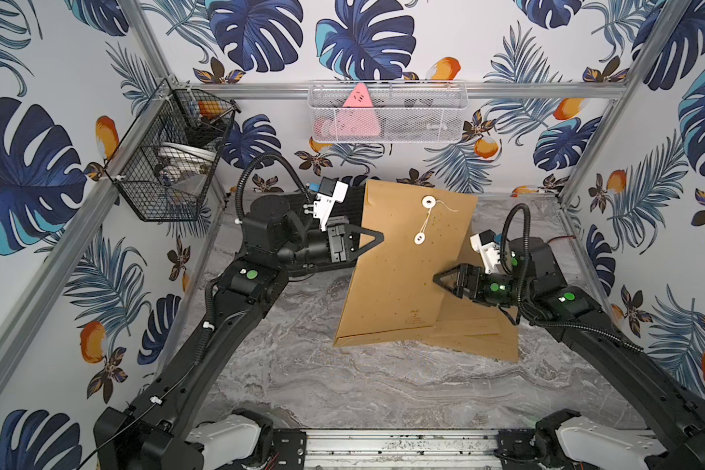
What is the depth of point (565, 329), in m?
0.544
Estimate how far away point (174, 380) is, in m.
0.425
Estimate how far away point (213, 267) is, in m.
1.068
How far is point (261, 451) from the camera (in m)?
0.667
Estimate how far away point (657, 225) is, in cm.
85.5
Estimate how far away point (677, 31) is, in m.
0.817
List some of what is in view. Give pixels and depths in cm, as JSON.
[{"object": "black wire basket", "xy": [164, 171], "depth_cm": 85.1}, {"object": "pink triangular power strip", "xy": [357, 117], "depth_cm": 93.0}, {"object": "aluminium base rail", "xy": [360, 452], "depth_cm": 77.3}]
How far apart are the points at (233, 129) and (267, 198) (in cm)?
63.9
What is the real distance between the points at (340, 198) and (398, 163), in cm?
61.4
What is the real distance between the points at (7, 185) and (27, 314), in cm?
19.6
